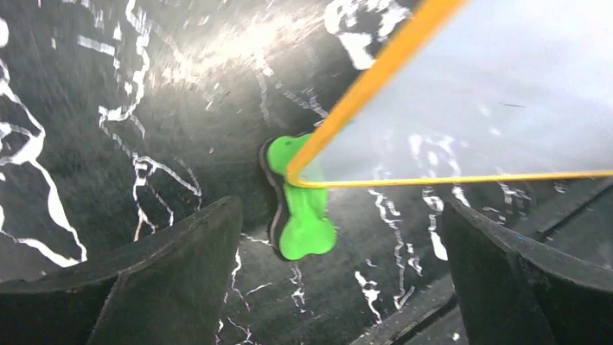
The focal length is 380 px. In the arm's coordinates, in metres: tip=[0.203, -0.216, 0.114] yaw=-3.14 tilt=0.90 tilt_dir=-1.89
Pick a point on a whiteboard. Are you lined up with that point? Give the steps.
Whiteboard: pixel (557, 86)
Where the gripper would land if lowered straight down: (297, 188)
Gap right in the picture ≈ 0.079 m
Gap up in the picture ≈ 0.048 m
Picture right, in the arm's axes = (cos(yaw), sin(yaw)) = (cos(-3.14), sin(-3.14)) = (-1.000, -0.002)
Picture up, in the arm's axes = (-sin(yaw), cos(yaw)) = (0.002, -1.000)
Move = gap right × picture right + gap up × picture up = 0.079 × (-1.000, -0.002) + 0.048 × (0.002, -1.000) = (-0.079, -0.048) m
Target = tip + move = (0.203, -0.216) + (-0.079, -0.048) = (0.124, -0.264) m
Length of the move = √((-0.079)² + (-0.048)²) = 0.092 m
Lined up (within 0.02 m)? 0.092 ≥ 0.02, so no
